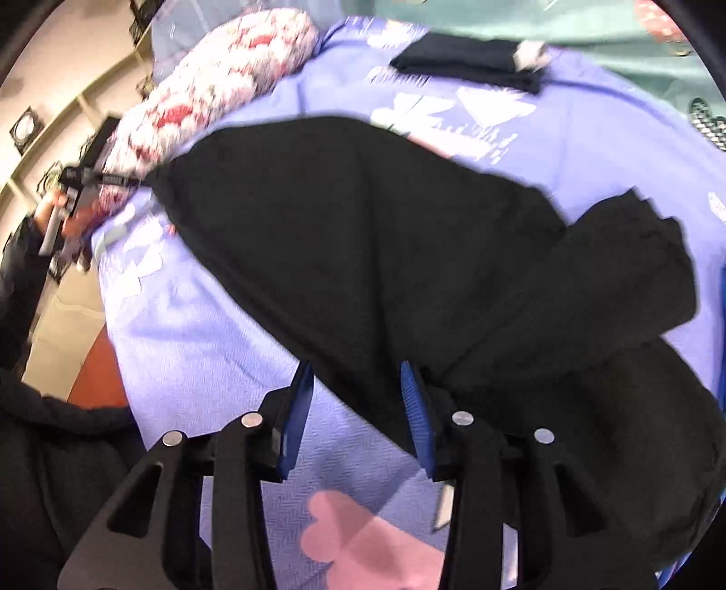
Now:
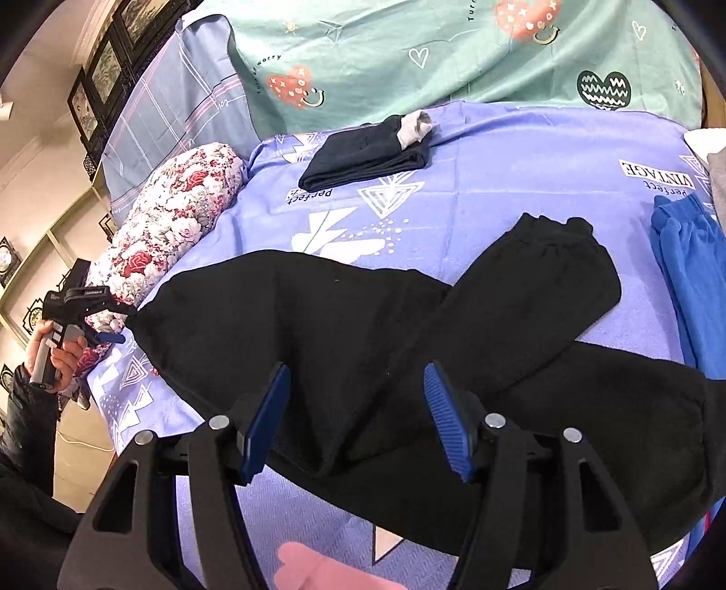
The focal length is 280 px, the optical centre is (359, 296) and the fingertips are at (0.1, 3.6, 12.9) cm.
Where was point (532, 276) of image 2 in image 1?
[639, 252]
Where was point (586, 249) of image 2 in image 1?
[680, 253]
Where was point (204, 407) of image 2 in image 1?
[231, 280]
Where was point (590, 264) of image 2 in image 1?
[683, 269]
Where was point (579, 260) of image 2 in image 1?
[674, 261]
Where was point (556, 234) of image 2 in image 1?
[659, 224]
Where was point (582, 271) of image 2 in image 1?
[675, 272]
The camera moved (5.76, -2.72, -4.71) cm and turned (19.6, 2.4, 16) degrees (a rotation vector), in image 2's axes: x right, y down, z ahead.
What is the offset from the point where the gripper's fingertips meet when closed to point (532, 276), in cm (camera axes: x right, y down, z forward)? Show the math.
Same point in image 1: (639, 252)
Lens distortion: too large to triangulate
Estimated depth ≈ 20.2 cm
Right of the camera ≈ 14.4 cm
Down from the camera ≈ -1.7 cm
From the fingertips = (right, down, depth) − fingertips = (14.4, -1.7, 20.2) − (0.1, 3.6, 12.9) = (14.3, -5.3, 7.3) cm
Between the fingers? no
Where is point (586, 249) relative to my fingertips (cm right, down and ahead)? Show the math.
Same point in image 1: (680, 253)
Lens distortion: too large to triangulate
Estimated depth ≈ 18.7 cm
Right of the camera ≈ 20.4 cm
Down from the camera ≈ -4.3 cm
From the fingertips = (right, down, depth) − fingertips = (20.4, -4.3, 18.7) − (0.1, 3.6, 12.9) = (20.3, -7.9, 5.8) cm
Between the fingers? no
